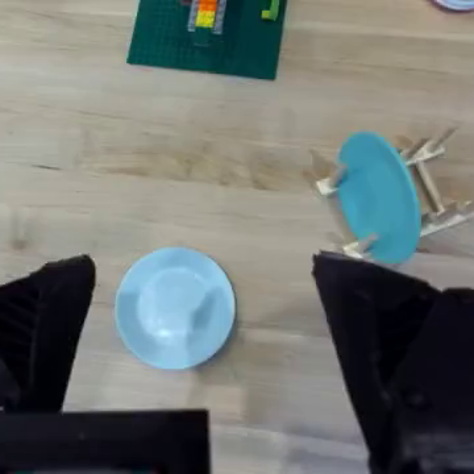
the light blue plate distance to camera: 46 centimeters
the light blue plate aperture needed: 12 centimeters
